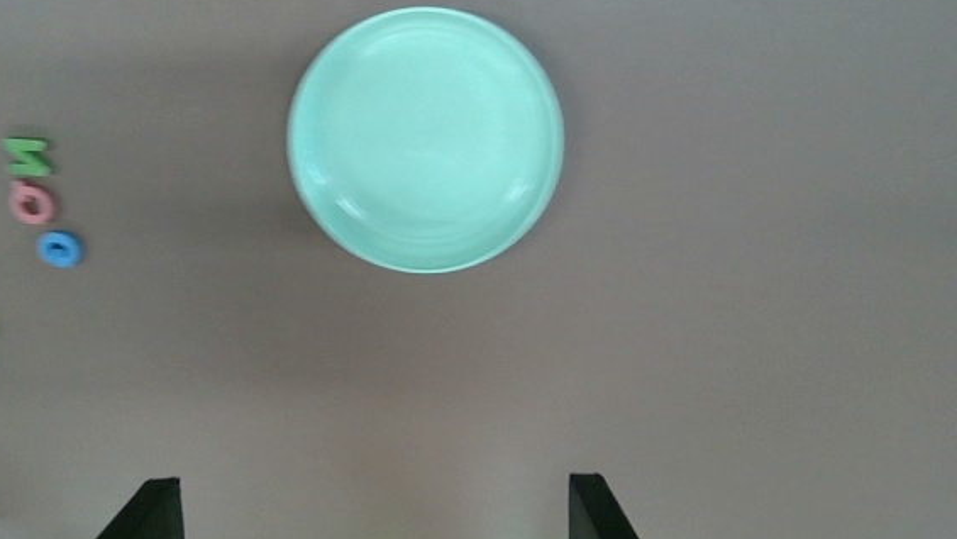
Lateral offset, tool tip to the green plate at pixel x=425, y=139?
right: 0.020 m

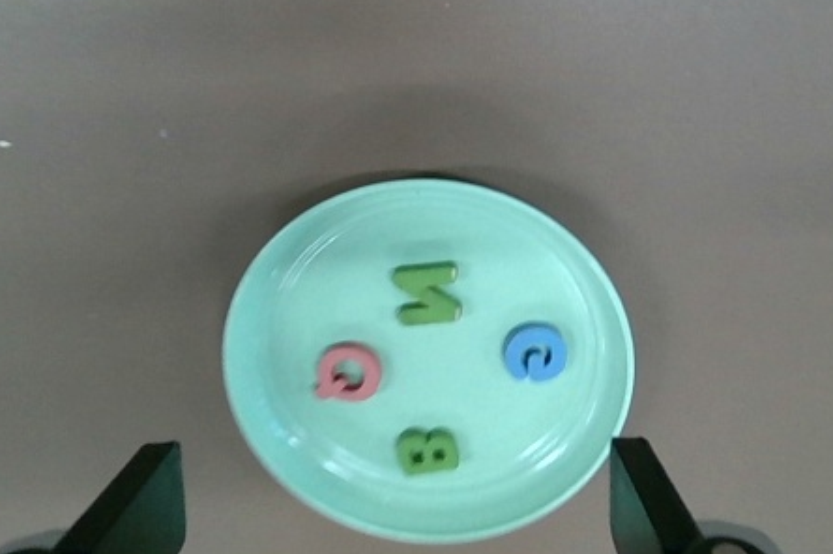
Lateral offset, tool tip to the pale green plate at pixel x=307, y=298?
left: 0.056 m

